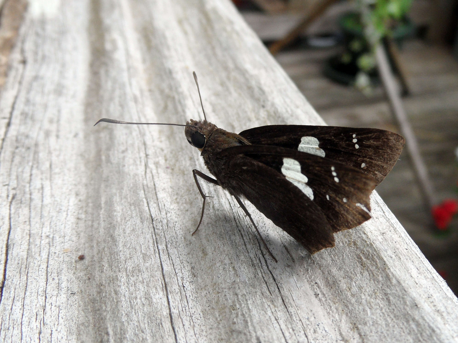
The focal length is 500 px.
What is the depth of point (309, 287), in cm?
6.1
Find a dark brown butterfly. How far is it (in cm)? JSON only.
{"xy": [296, 173], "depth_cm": 6.8}
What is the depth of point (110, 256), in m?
0.07
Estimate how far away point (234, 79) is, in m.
0.09
